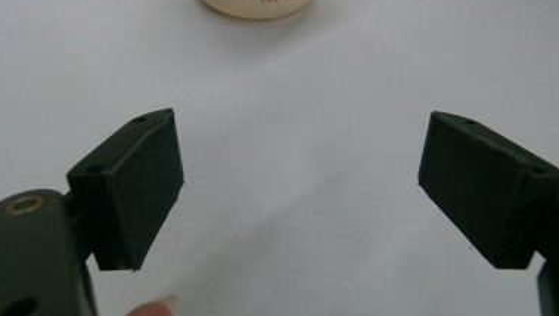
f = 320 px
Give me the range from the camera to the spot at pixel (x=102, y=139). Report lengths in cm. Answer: 16.8
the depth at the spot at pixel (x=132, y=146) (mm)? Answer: 79
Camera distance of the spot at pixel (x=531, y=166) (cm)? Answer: 7.0
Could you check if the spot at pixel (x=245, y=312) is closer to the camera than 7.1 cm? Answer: no
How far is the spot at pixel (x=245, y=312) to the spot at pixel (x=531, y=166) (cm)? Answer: 10.8
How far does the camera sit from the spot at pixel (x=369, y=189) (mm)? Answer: 162
